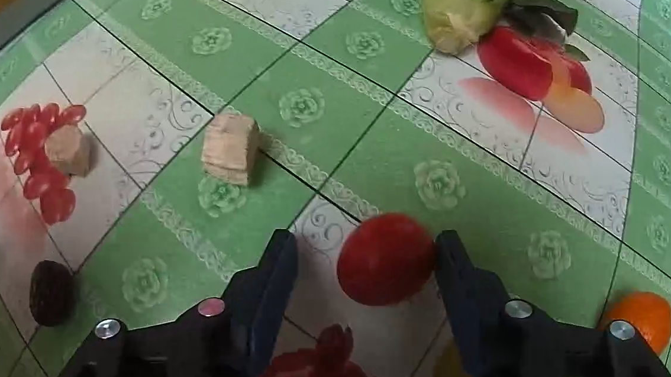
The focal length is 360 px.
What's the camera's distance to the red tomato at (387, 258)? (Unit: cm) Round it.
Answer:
11 cm
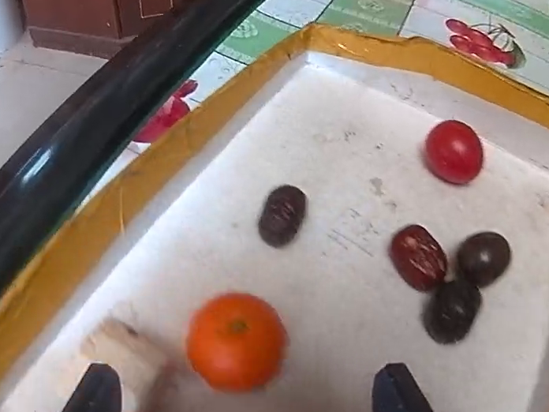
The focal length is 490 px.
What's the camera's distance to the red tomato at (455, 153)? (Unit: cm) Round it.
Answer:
22 cm
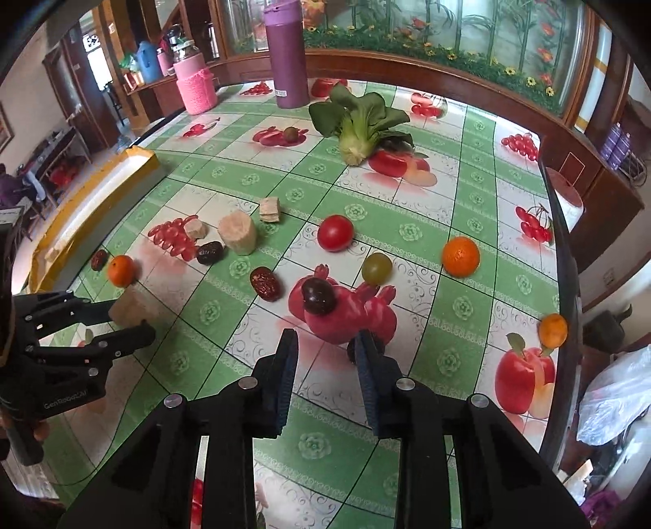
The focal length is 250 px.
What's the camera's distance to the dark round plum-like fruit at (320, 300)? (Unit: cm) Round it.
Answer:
18 cm
